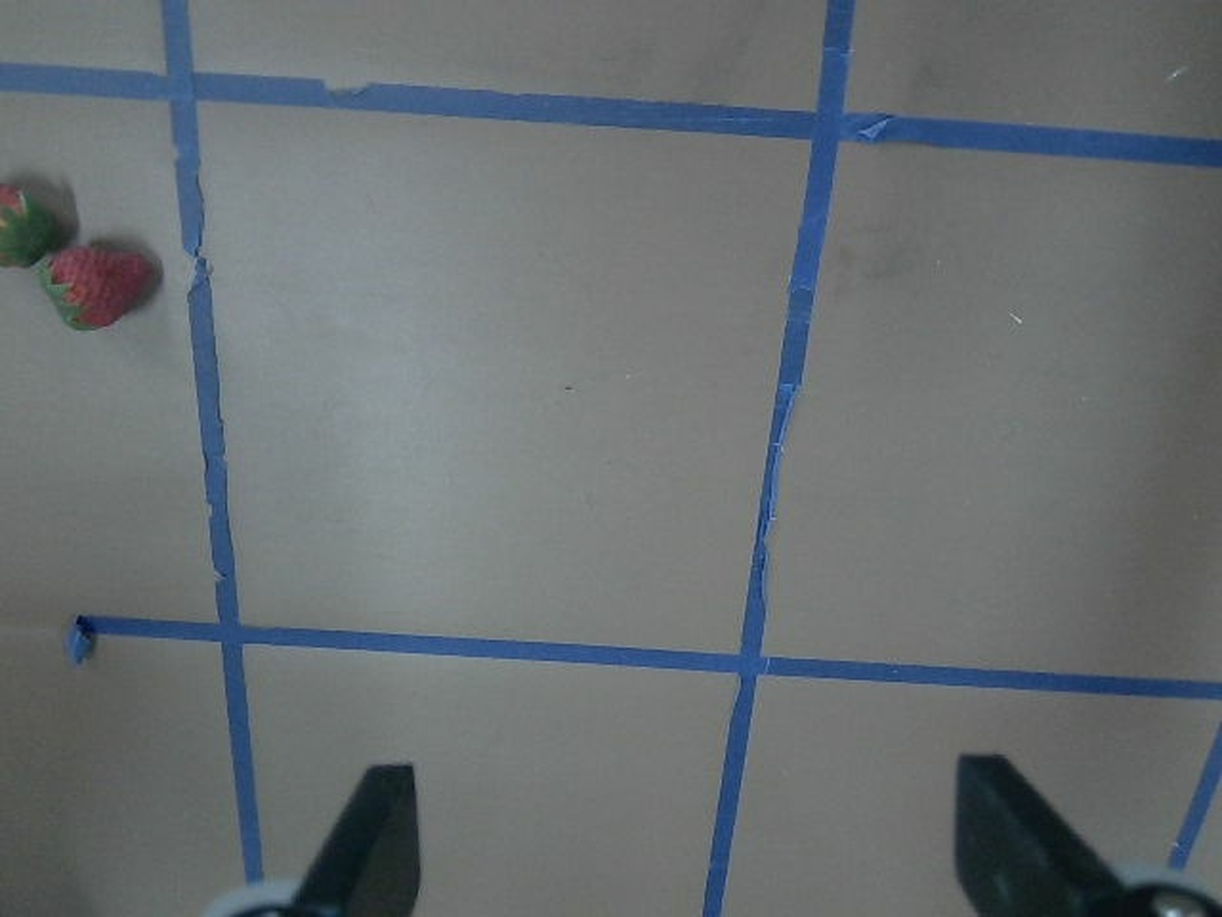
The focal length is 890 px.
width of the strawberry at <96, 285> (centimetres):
3.7
